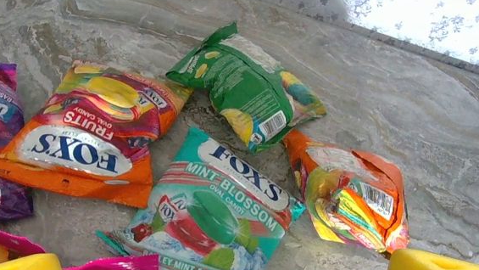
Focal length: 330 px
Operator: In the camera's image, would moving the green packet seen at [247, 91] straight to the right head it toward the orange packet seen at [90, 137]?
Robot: no
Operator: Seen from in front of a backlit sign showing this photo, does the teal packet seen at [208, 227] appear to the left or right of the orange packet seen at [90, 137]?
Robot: right
